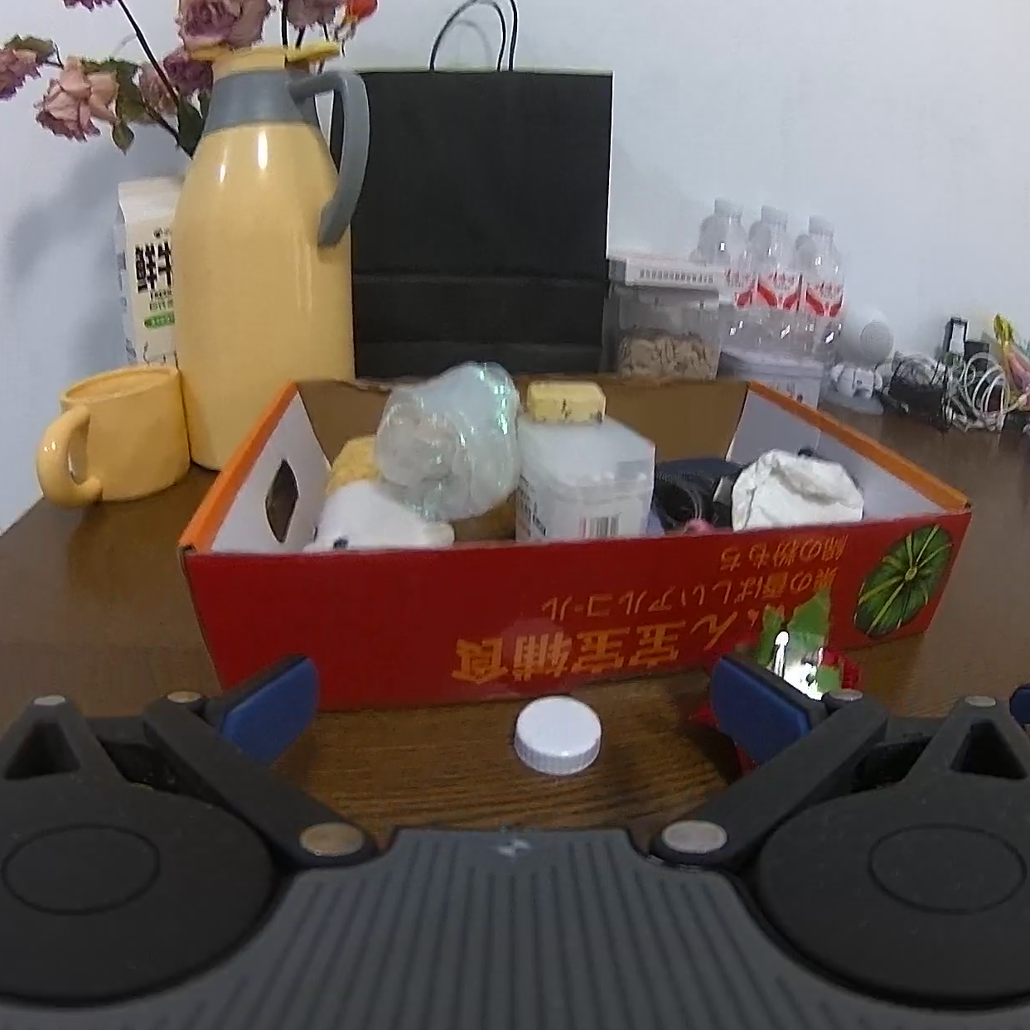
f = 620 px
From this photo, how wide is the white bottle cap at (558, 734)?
1.2 inches
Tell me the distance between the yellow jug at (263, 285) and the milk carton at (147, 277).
6.0 inches
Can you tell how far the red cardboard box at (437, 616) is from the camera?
7.9 inches
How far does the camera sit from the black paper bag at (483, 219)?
20.3 inches
